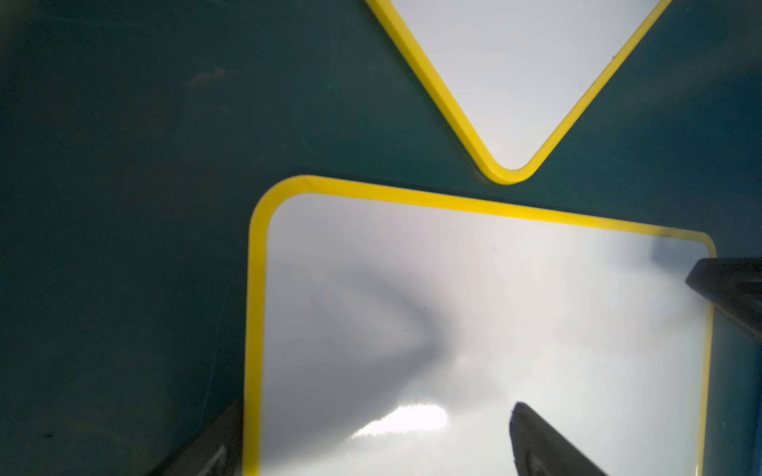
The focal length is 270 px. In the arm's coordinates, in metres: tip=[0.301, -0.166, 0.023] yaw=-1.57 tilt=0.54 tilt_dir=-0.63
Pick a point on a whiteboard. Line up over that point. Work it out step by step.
Whiteboard: at (443, 308)
Spot straight below the gripper: (366, 384)
Offset right in the picture ≈ 0.035 m
Offset up in the picture ≈ 0.026 m
Picture right, in the arm's axes = (cos(yaw), sin(yaw)) = (cos(-1.57), sin(-1.57)) = (0.001, -1.000)
Picture up, in the arm's axes = (-sin(yaw), cos(yaw)) = (1.000, 0.001)
Move = offset right × picture right + offset up × picture up = 0.035 × (0.001, -1.000) + 0.026 × (1.000, 0.001) = (0.026, -0.035) m
New position = tip + move = (0.301, -0.166) + (0.026, -0.035) = (0.327, -0.201) m
Length of the move = √(0.026² + (-0.035)²) = 0.044 m
Lined up before the move (within 0.02 m)? 0.044 ≥ 0.02, so no
